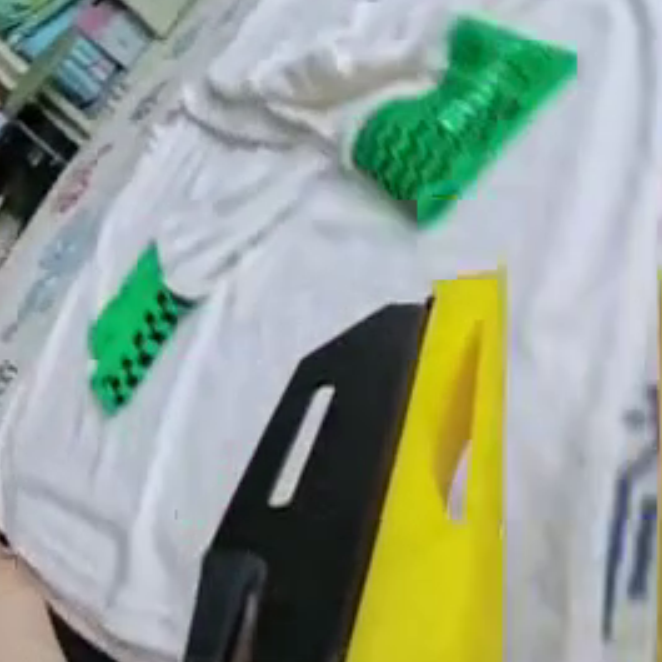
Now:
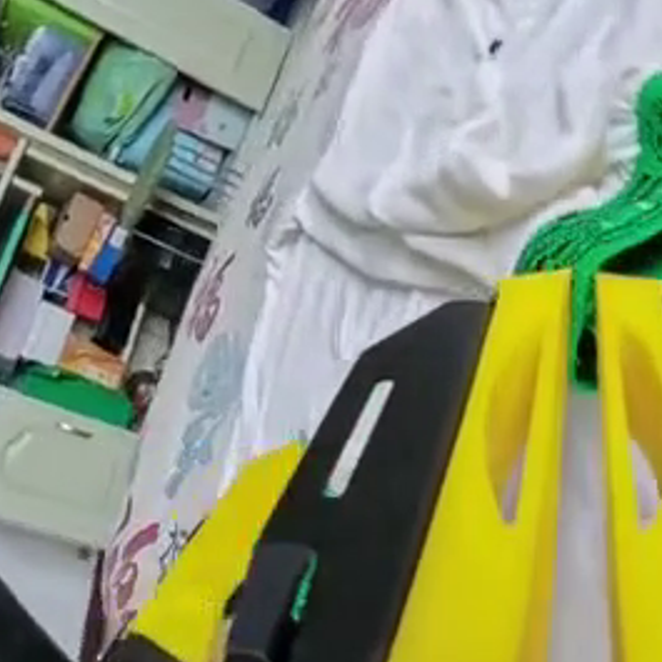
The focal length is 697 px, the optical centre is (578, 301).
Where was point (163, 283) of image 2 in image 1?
[26, 180]
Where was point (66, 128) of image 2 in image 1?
out of view
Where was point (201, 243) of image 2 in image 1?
[72, 146]
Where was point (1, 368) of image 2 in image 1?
out of view
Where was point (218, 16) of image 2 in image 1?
out of view
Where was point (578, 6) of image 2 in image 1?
out of view
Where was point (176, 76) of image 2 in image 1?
out of view
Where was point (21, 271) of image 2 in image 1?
out of view
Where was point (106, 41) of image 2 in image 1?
out of view
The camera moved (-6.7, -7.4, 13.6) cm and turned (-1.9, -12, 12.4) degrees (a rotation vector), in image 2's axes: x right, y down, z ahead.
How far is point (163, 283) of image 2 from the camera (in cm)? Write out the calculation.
Match in image 1: (26, 180)
Lens distortion: too large to triangulate
Estimated depth ≈ 278.6 cm
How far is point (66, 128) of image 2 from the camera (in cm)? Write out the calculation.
Match in image 1: out of view, so can't triangulate
Estimated depth ≈ 257.5 cm
